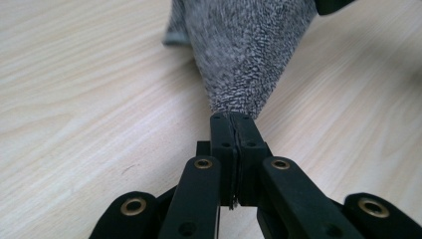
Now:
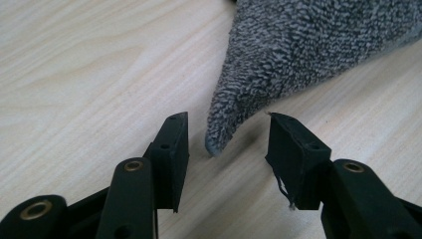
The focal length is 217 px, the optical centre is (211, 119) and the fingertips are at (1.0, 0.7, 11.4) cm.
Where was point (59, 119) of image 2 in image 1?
out of view
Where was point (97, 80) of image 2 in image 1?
[21, 143]
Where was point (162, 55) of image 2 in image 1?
[90, 121]
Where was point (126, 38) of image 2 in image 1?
[59, 106]
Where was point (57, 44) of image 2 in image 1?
out of view
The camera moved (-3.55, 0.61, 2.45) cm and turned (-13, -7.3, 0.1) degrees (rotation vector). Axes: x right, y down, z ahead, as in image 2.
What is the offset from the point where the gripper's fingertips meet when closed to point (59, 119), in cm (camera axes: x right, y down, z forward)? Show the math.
Match in image 1: out of view, so can't triangulate
Depth ≈ 11.9 cm
Right of the camera = (x − centre x) × depth ÷ focal length = (59 − 211) × 11.9 ÷ 217 = -8.3 cm
Down from the camera = (y − centre y) × depth ÷ focal length = (119 − 119) × 11.9 ÷ 217 = 0.0 cm
From the fingertips = (right, down, depth) − fingertips = (-8.3, 0.0, 11.9) − (1.0, 0.7, 11.4) = (-9.3, -0.7, 0.5) cm
If I closed now, would that point be between the fingertips? no
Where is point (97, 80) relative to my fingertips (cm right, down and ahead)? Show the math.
Match in image 1: (21, 143)
Lens distortion: small
With the camera's turn undone = (21, 143) rotated by (13, 7.3, -0.1) degrees = (65, 94)
Shift in x = 65 − 97 = -32 px
Pixels from centre = 65 − 211 = -146 px
Depth = (focal length × move right − pixels from centre × move ahead) ÷ shift = (217 × (-3.55) − (-146) × 2.45) ÷ (-32) = (-770.35 − (-357.7)) ÷ (-32) = -412.65 ÷ (-32) = 12.9 cm
Right of the camera = (x − centre x) × depth ÷ focal length = (97 − 211) × 12.9 ÷ 217 = -6.8 cm
Down from the camera = (y − centre y) × depth ÷ focal length = (80 − 119) × 12.9 ÷ 217 = -2.3 cm
From the fingertips = (right, down, depth) − fingertips = (-6.8, -2.3, 12.9) − (1.0, 0.7, 11.4) = (-7.8, -3.0, 1.5) cm
If I closed now, would that point be between the fingertips? no
